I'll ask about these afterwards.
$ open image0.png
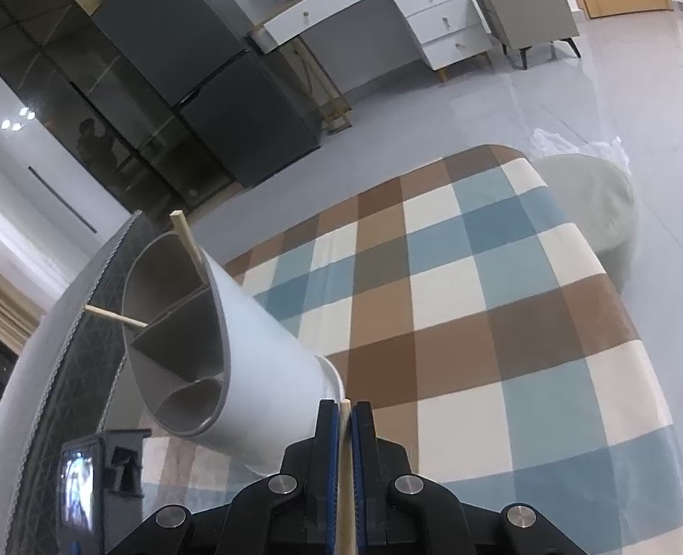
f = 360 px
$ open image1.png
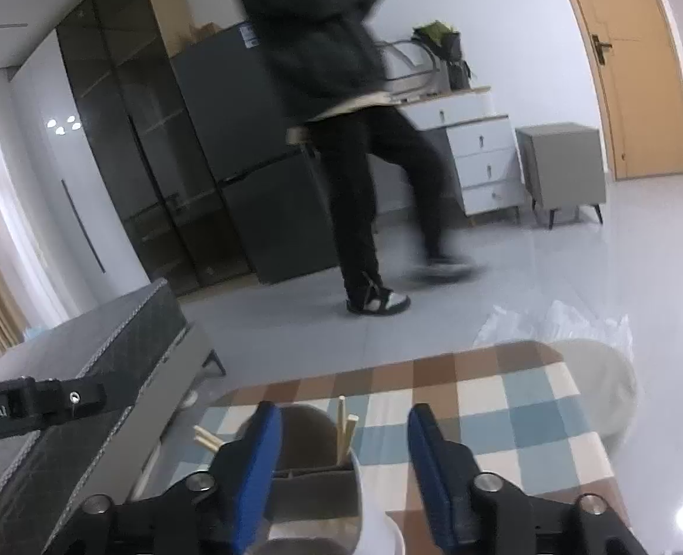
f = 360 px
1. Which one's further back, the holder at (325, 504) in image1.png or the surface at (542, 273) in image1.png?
the surface at (542, 273) in image1.png
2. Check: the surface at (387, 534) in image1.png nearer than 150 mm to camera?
no
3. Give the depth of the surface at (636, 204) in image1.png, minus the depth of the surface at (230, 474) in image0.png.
1249 mm
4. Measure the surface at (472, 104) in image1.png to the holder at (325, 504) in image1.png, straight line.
1778 mm
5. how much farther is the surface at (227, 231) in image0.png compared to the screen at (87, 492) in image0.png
1599 mm
